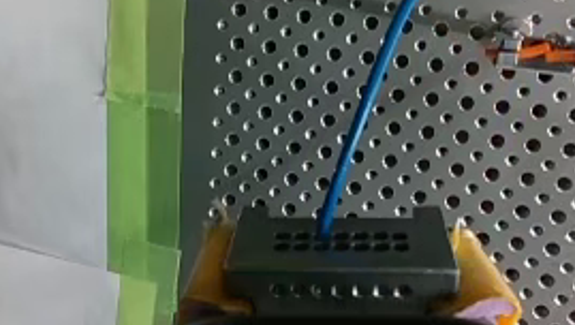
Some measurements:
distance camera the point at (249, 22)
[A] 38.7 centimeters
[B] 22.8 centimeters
[A] 38.7 centimeters
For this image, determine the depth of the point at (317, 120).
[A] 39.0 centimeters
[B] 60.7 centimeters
[A] 39.0 centimeters
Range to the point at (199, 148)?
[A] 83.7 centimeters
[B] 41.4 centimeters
[B] 41.4 centimeters
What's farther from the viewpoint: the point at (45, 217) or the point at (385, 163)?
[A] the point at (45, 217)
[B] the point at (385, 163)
[A] the point at (45, 217)
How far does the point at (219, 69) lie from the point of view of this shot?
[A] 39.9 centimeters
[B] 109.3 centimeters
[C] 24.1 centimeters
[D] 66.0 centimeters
[A] 39.9 centimeters
